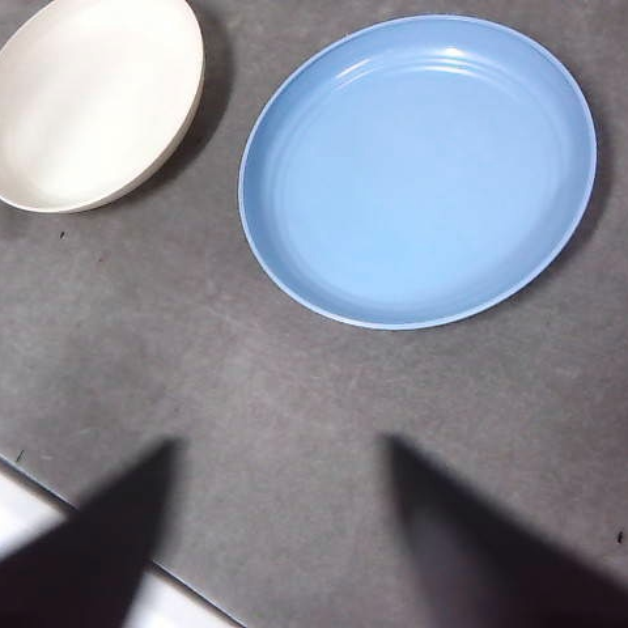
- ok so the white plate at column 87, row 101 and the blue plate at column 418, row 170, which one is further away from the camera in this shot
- The white plate is further.
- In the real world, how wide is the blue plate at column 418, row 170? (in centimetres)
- Just about 19.9 cm.
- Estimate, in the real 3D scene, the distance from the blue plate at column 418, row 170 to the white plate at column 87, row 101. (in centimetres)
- I get 26.8 cm.
